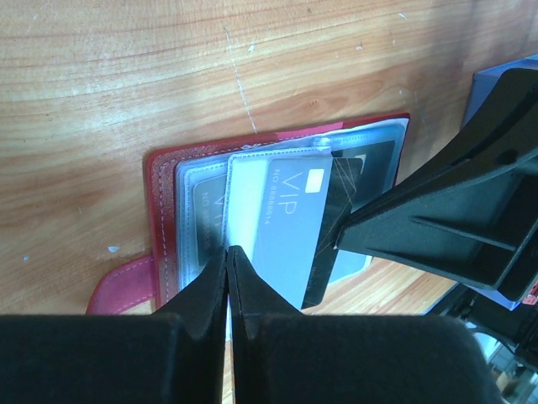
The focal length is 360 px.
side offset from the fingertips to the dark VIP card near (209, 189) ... left: 0.7 cm
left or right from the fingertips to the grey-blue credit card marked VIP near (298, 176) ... right
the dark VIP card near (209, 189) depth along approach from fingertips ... 1.3 cm
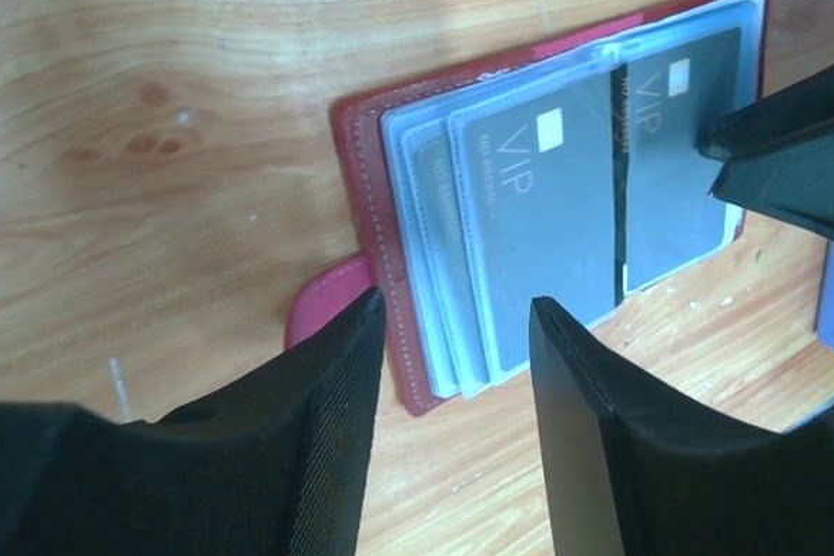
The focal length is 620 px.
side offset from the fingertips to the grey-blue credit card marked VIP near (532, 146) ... right: 2.0 cm
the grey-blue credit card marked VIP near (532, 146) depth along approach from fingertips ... 4.8 cm
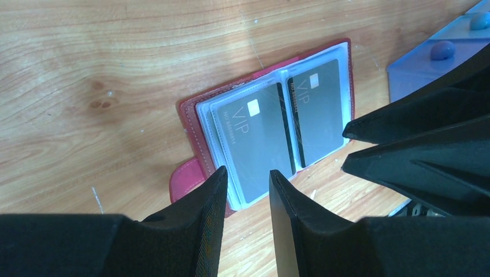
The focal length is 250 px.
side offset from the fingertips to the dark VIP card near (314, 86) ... right: 5.2 cm
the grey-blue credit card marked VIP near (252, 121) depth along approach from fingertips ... 4.7 cm
